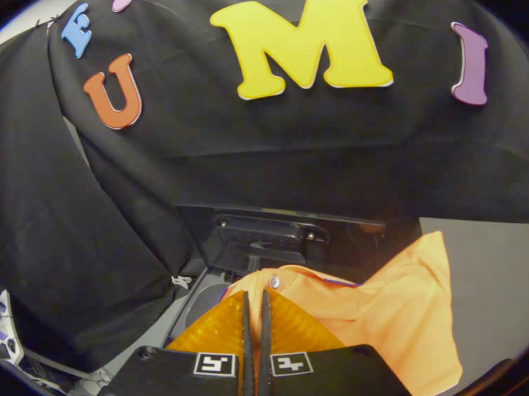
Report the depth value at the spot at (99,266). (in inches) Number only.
35
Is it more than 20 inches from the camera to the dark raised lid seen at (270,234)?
no
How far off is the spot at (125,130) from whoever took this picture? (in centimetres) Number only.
68
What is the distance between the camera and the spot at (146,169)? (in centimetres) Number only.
80
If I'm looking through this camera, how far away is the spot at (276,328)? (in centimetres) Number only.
9
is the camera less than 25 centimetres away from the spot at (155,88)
no
